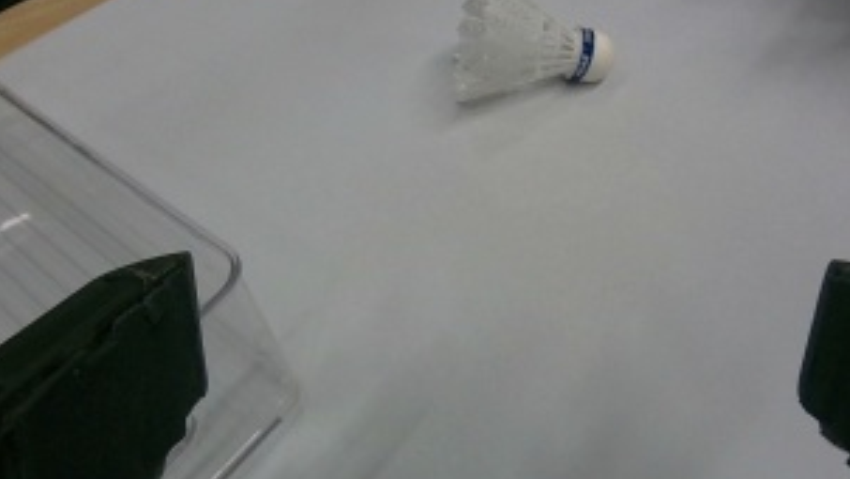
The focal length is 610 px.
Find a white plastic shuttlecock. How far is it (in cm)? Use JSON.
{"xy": [522, 49], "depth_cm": 28.9}
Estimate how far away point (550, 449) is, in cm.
20.8
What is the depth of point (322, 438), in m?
0.214
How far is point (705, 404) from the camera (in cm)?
21.5
